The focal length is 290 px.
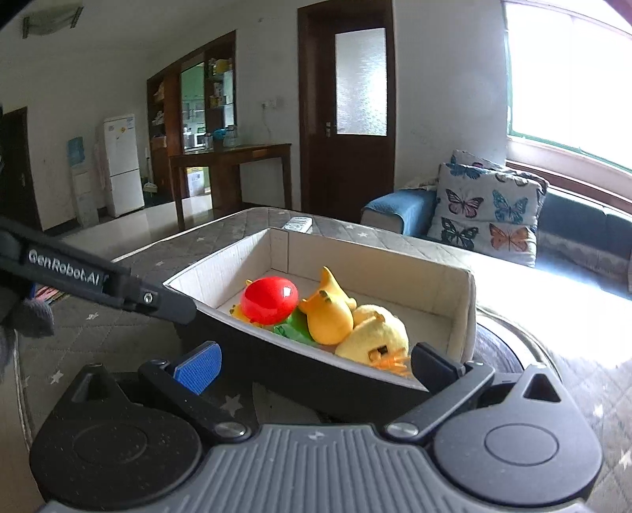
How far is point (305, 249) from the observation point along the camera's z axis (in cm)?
39.0

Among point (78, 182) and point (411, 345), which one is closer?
point (411, 345)

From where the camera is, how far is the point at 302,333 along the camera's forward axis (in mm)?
259

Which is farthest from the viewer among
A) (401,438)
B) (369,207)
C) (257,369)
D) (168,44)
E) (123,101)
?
(123,101)

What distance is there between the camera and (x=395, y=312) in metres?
0.34

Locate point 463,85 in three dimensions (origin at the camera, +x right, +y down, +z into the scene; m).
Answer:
(0.952, -1.210, 1.435)

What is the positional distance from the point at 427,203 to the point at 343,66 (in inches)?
62.57

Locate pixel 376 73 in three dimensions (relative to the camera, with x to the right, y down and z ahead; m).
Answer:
(0.502, -1.652, 1.993)

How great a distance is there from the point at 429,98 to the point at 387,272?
1.84 meters

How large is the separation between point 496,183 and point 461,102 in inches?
26.38

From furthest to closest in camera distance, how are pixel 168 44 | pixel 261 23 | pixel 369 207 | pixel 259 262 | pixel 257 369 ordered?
pixel 168 44 → pixel 261 23 → pixel 369 207 → pixel 259 262 → pixel 257 369

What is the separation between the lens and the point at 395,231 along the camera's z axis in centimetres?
126.5

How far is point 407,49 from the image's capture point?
1.52m

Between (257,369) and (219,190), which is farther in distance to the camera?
(219,190)

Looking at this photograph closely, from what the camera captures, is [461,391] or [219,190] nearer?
[461,391]

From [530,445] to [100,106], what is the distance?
4840 mm

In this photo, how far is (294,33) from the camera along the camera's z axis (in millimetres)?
1906

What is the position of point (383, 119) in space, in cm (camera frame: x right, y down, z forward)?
(55.9, -126.0, 213.7)

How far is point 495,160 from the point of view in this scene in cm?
150.8

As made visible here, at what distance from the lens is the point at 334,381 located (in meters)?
0.19

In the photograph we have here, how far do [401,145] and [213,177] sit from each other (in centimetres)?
200.6

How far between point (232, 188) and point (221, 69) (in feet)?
4.72

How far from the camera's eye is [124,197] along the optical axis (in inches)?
132.29
